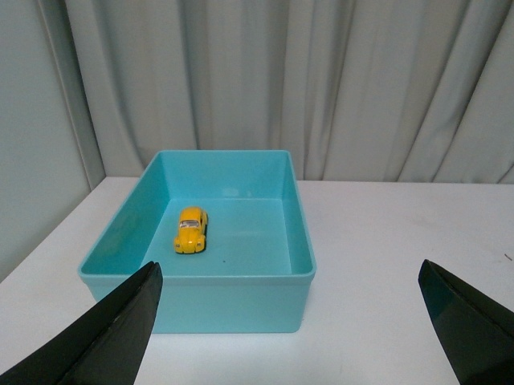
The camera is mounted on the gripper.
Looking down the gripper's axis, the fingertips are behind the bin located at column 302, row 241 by 212 millimetres.
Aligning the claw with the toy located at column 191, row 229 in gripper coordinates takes 105 millimetres to the left and 210 millimetres down.
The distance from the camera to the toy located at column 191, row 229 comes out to 476 millimetres.
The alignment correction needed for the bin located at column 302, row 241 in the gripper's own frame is 43 millimetres to the right and 155 millimetres down.
